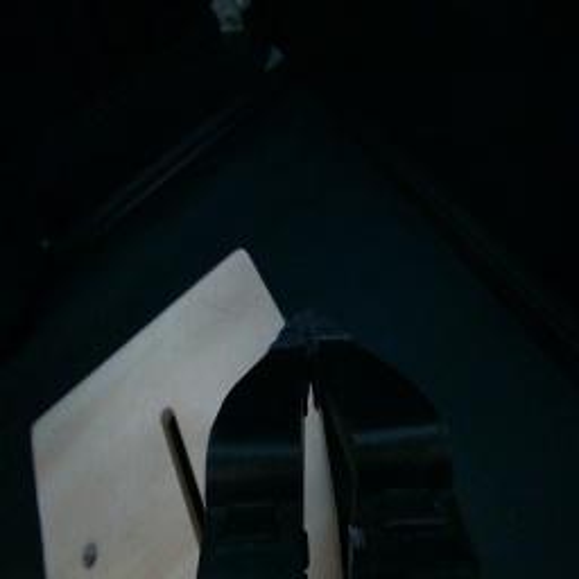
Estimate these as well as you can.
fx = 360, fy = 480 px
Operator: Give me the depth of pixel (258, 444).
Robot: Estimated at 73 mm.
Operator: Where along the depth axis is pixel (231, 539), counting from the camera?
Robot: I'd say 67 mm.
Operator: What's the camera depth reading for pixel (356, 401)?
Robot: It's about 86 mm away.
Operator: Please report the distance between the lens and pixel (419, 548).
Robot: Looks like 66 mm.
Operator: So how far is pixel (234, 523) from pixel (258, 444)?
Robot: Straight line: 12 mm.
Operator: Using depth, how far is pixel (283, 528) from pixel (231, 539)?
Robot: It comes to 10 mm.
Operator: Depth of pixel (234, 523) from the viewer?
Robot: That's 69 mm.
